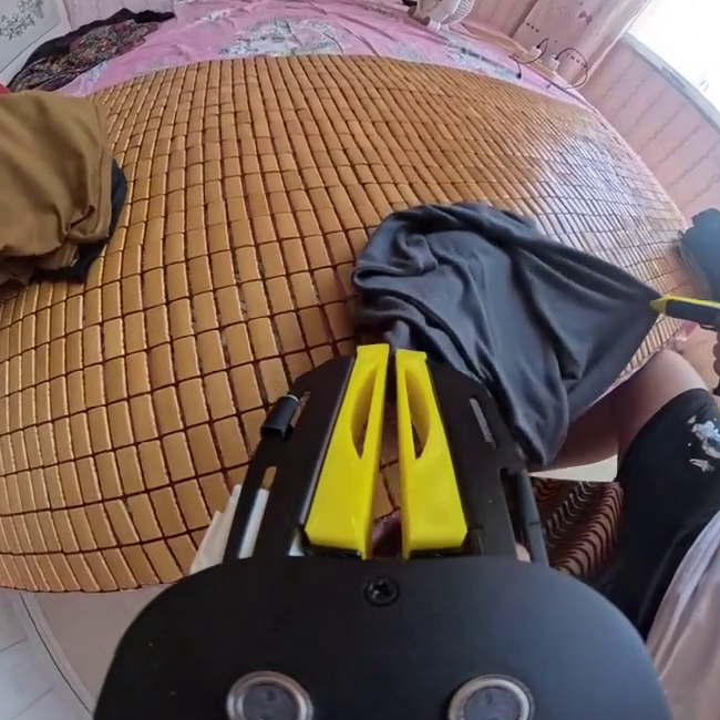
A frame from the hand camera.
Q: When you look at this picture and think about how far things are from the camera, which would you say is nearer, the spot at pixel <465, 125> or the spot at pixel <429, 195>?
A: the spot at pixel <429, 195>
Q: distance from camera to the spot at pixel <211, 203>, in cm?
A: roughly 30.9cm
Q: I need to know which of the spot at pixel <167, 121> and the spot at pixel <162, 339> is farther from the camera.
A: the spot at pixel <167, 121>
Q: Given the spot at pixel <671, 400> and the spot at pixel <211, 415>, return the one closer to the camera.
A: the spot at pixel <211, 415>
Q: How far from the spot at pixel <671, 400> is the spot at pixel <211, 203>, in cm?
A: roughly 69.9cm
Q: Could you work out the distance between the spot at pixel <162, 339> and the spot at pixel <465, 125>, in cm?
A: roughly 61.2cm
